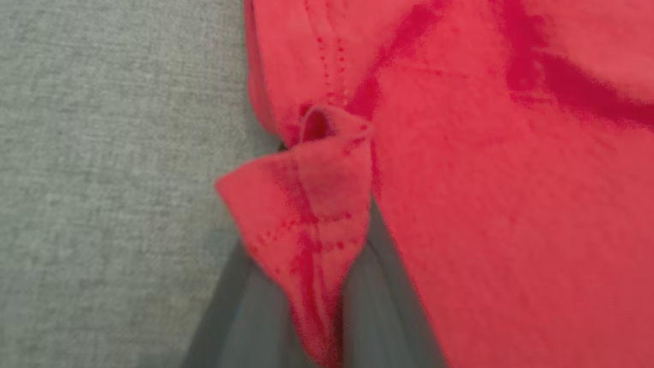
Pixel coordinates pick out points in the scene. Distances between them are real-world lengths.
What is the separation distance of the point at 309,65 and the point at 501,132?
52 millimetres

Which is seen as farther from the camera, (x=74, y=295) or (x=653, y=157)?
(x=653, y=157)

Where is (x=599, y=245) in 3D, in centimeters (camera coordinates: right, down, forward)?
(6.2, 1.4, 10.2)

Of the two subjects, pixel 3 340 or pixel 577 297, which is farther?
pixel 577 297

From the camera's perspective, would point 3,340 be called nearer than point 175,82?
Yes

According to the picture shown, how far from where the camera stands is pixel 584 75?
11.0cm

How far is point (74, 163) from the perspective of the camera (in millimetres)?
88

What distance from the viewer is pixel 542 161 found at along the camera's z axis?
0.350 feet

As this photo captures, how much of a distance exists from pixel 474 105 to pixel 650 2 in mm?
69

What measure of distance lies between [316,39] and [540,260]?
0.070 m

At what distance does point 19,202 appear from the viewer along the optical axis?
83 millimetres

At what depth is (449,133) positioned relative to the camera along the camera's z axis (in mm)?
103

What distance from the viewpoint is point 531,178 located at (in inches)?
4.11

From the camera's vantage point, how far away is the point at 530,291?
3.74 inches

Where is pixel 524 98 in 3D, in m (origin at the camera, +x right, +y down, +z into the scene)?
(0.052, -0.023, 0.112)

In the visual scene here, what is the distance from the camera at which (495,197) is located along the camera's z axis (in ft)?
0.331

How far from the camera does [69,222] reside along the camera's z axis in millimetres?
84

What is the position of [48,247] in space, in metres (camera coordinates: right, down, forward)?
(-0.055, 0.013, 0.081)

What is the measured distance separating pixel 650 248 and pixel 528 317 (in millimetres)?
39

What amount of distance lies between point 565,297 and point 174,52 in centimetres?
10.7
